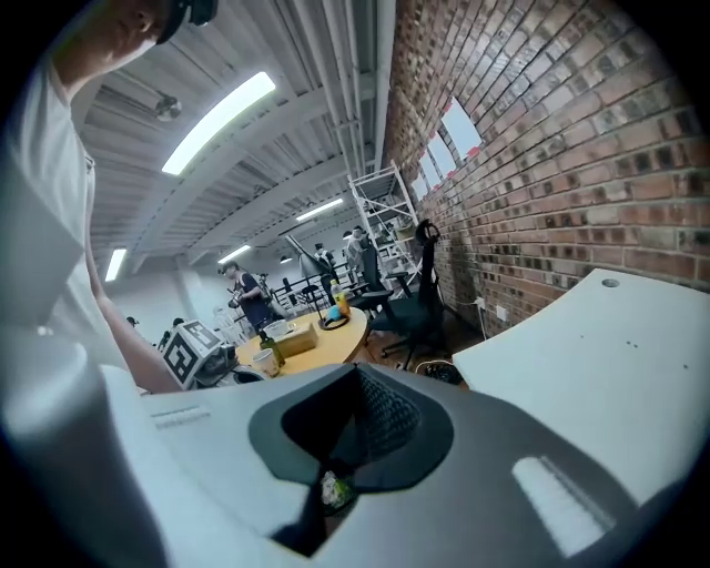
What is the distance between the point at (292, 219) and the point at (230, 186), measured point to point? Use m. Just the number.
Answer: 2.00
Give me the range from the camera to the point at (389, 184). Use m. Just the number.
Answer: 2.29
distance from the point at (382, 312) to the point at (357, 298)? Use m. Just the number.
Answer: 0.64
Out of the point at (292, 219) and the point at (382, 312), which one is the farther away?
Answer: point at (292, 219)
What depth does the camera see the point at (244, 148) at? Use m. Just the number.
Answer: 1.46
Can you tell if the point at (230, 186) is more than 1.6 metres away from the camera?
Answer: Yes
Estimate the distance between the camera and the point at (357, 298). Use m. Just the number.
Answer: 2.06
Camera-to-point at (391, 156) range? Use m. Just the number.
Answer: 1.92
